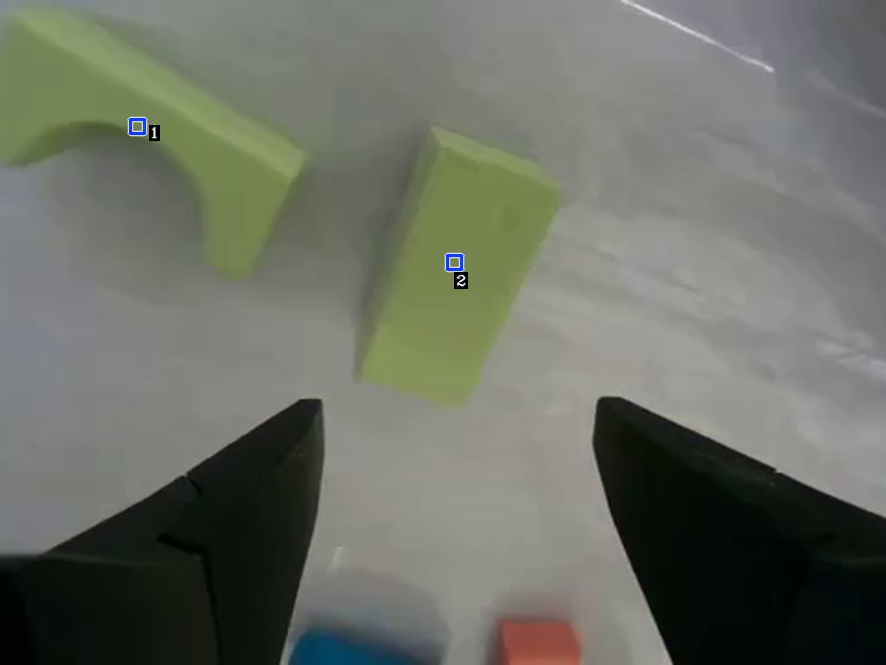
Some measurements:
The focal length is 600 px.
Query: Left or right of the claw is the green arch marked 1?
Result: left
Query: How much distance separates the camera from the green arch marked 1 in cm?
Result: 12.2
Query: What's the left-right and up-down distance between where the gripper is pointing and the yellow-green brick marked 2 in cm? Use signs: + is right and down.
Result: -0.2, -2.1
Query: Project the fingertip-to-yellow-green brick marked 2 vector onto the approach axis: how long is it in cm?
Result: 4.0
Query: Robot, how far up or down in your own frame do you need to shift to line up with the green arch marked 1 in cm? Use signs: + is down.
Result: -5.2
